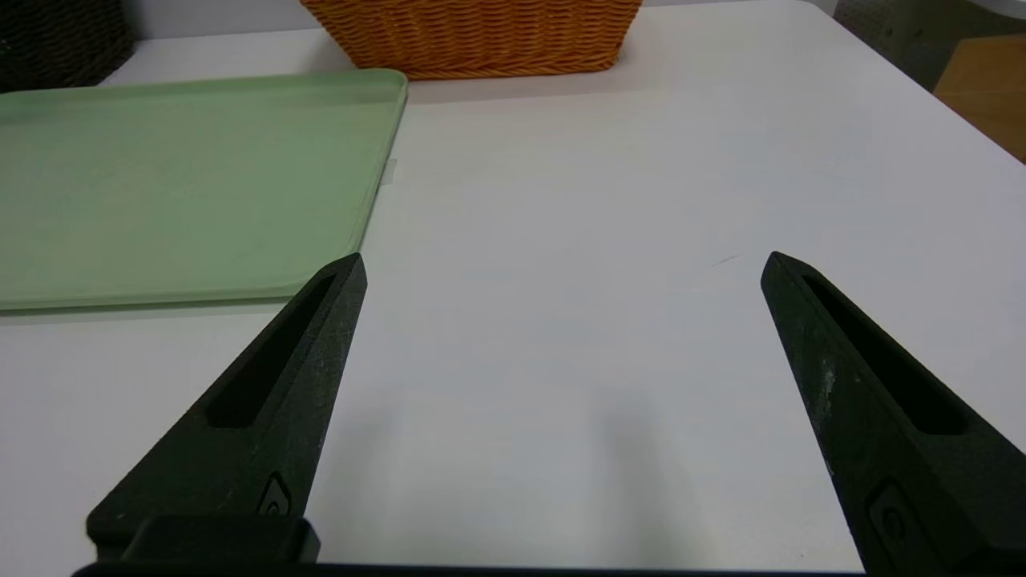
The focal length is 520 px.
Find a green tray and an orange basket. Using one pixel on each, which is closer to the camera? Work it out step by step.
Green tray: pixel (187, 189), depth ≈ 34.6 cm
Orange basket: pixel (436, 38), depth ≈ 41.6 cm
Compare the depths: 34.6 < 41.6
Closer to the camera: green tray
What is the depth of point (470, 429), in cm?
21.0
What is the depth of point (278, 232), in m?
0.306
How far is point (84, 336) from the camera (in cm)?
25.9
